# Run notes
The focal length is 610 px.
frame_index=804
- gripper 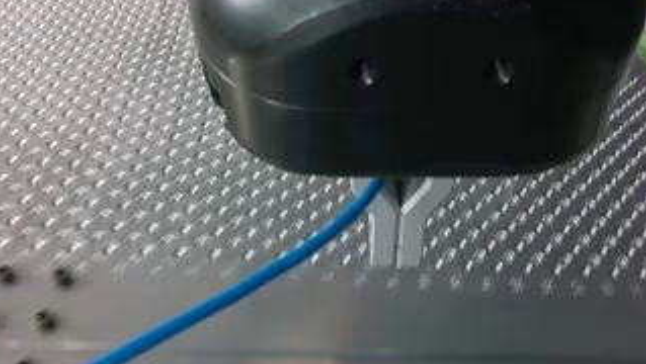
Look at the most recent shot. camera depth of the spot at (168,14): 63.0 cm
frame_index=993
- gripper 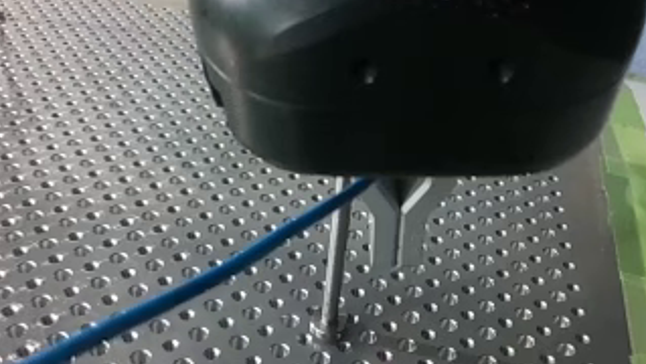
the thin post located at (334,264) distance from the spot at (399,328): 5.9 cm
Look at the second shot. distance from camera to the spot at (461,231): 38.1 cm
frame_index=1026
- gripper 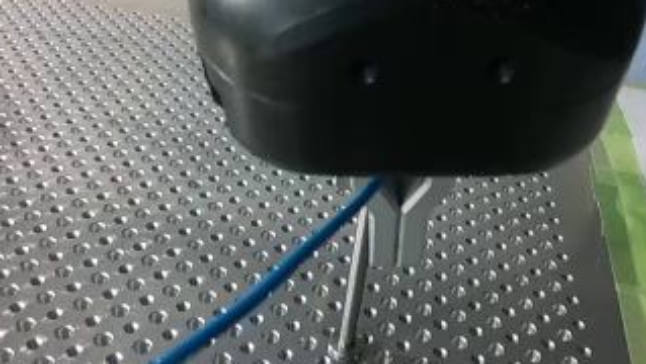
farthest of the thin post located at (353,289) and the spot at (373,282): The spot at (373,282)
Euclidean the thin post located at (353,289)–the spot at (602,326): 16.2 cm
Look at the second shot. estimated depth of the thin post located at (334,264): 27.7 cm
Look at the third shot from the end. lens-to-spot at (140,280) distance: 35.1 cm
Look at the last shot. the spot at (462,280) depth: 36.8 cm
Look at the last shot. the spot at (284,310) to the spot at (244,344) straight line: 3.4 cm
